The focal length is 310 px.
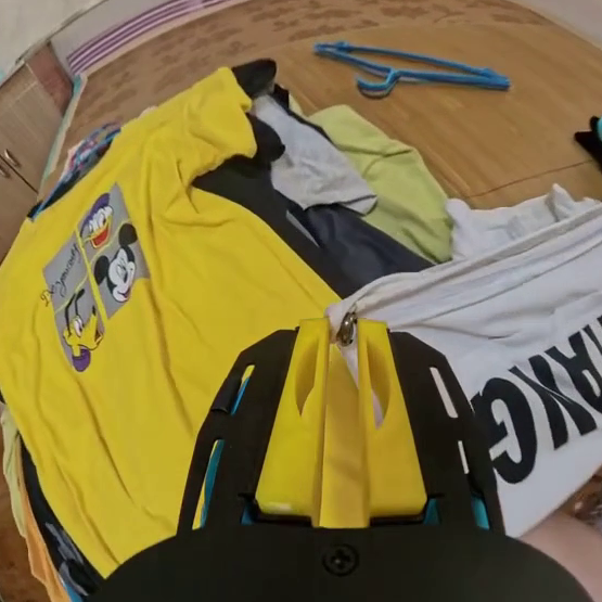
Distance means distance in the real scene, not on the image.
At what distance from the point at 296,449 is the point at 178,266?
0.894 feet

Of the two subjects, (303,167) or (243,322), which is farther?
(303,167)

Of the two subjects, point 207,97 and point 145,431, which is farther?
point 207,97

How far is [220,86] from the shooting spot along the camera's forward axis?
319mm

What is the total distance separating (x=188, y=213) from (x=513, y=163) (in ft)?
1.532

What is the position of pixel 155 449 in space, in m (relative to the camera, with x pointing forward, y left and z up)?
(0.235, 0.133, -0.126)

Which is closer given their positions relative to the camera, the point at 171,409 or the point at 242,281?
the point at 171,409

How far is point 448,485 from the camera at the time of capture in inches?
2.24

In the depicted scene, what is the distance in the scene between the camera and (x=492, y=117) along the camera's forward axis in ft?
1.419

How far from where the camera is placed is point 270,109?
1.189ft

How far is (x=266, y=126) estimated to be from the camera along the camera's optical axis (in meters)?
0.315

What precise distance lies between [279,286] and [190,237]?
11.3 cm

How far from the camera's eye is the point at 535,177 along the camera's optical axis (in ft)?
1.174

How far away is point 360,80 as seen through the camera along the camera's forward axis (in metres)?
0.473

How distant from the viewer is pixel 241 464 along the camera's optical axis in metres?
0.068

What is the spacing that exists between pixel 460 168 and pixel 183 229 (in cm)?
37.7

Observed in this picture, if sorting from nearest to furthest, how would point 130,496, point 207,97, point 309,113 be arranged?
point 130,496
point 207,97
point 309,113

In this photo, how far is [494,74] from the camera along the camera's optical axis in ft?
1.536

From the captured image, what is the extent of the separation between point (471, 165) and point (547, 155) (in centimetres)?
17.0

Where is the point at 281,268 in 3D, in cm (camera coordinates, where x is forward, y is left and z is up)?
(28.4, 1.8, 3.0)

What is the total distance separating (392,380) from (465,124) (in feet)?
1.771

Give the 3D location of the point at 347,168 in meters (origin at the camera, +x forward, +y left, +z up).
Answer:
(0.356, -0.053, 0.165)

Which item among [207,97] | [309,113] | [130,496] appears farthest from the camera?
[309,113]
